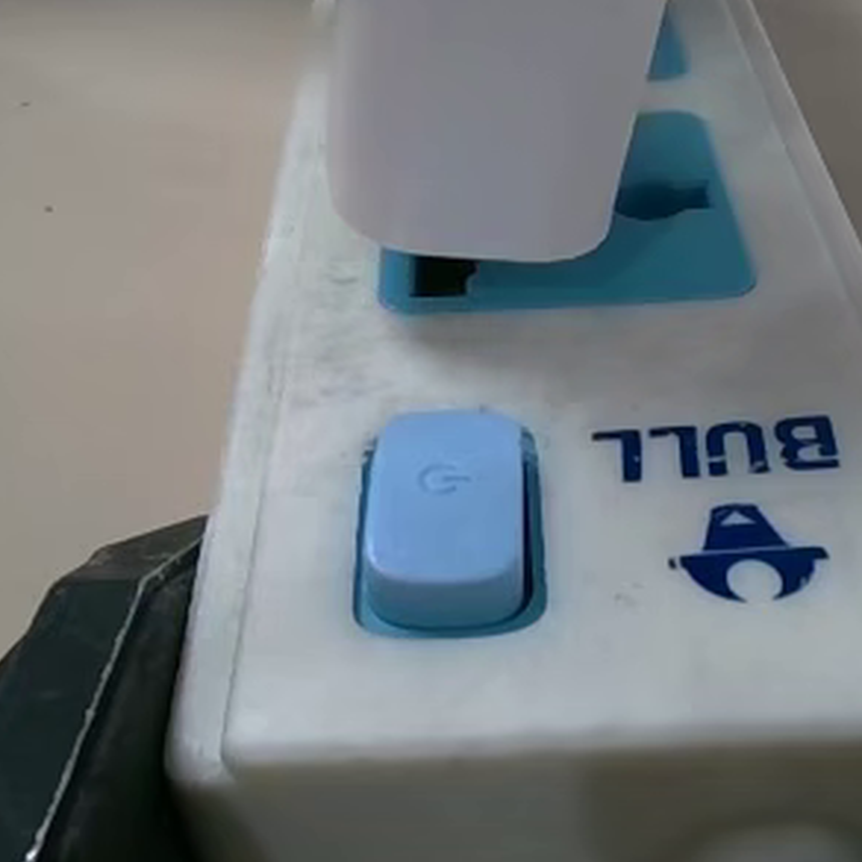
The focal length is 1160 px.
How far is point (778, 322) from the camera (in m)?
0.093
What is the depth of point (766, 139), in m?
0.117
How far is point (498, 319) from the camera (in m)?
0.095
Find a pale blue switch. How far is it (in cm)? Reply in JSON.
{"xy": [448, 481], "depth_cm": 7.8}
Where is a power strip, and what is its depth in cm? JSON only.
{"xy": [775, 686], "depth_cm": 6.9}
